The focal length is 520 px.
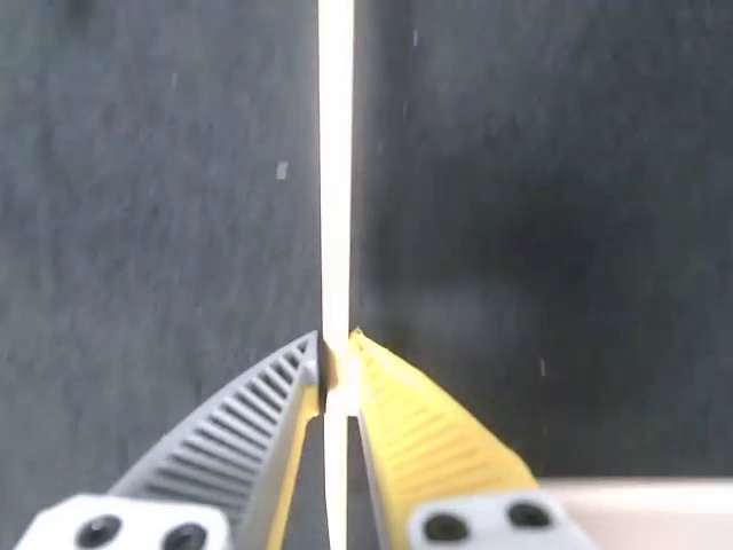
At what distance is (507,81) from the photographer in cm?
11.7

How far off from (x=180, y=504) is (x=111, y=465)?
0.12m

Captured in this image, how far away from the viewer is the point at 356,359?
12.1cm

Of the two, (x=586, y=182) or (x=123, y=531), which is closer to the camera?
(x=123, y=531)

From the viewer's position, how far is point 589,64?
115 millimetres

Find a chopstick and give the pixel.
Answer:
[335,172]

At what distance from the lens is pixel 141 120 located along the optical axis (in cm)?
12.3

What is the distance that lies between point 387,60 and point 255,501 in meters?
0.09

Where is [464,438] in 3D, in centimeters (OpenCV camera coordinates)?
(1.8, 3.0, 9.4)

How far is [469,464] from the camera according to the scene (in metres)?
0.09

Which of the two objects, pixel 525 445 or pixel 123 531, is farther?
pixel 525 445

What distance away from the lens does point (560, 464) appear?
170 mm

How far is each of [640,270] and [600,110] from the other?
0.05m

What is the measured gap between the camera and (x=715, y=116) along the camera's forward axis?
120mm

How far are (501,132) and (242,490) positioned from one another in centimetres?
9.4

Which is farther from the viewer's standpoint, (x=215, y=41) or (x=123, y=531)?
(x=215, y=41)

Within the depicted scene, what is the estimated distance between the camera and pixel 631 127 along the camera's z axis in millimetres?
122

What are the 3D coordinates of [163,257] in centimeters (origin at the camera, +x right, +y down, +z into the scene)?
(-5.4, -0.4, 13.9)
